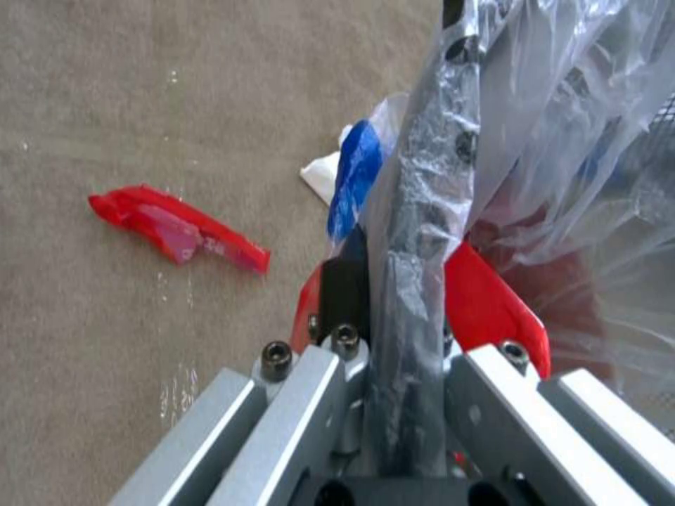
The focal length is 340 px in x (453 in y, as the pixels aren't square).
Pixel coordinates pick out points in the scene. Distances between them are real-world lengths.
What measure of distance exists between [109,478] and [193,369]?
11.5 centimetres

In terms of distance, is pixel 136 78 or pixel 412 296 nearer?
pixel 412 296

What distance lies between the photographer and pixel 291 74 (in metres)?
0.732

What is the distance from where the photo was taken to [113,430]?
367 mm

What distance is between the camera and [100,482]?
346mm

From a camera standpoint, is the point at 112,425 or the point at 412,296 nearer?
the point at 412,296

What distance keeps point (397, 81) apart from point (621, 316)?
843mm

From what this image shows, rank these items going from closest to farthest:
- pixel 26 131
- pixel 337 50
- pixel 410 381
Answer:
pixel 410 381 → pixel 26 131 → pixel 337 50

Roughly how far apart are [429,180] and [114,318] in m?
0.426

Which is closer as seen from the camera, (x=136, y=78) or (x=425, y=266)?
(x=425, y=266)

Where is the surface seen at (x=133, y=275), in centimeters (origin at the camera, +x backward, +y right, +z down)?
(-43.3, -25.7, 2.3)

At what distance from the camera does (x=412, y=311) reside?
9.4 centimetres

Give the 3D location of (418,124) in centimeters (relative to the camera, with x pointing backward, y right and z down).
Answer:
(-10.9, 2.6, -3.0)

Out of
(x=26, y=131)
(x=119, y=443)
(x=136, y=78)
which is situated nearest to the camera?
(x=119, y=443)

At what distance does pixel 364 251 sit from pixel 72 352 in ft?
1.309

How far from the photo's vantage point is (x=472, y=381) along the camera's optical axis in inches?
3.31

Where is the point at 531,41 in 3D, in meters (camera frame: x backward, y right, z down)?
(-0.133, 0.076, -0.061)

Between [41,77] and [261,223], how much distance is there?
0.329m

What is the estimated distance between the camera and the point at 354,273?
0.117 m

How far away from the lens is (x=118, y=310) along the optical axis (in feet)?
1.346

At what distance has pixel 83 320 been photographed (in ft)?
1.277

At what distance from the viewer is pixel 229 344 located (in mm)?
460

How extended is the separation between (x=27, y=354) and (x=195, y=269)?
0.602 ft
